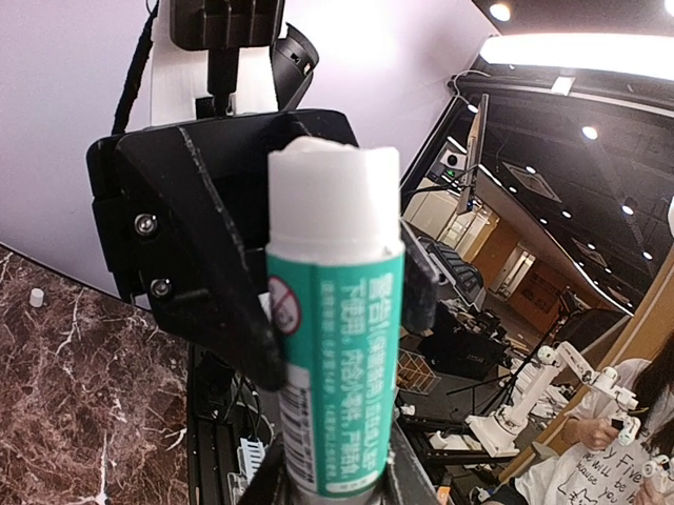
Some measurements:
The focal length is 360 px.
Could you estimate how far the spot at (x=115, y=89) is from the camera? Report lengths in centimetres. About 53.5 cm.
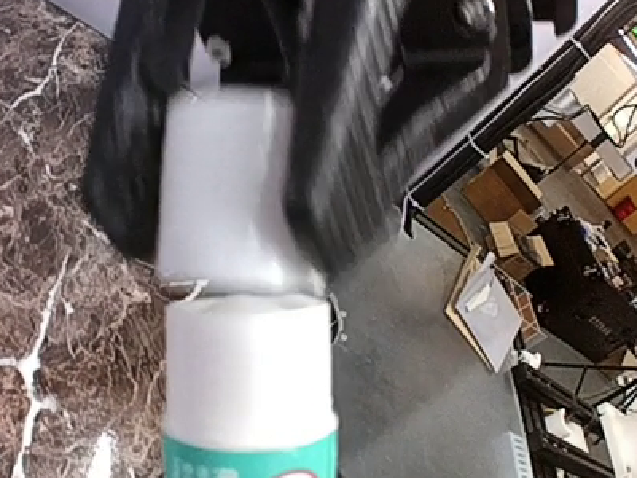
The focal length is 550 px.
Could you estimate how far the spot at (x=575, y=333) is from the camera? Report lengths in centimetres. About 341.4 cm.
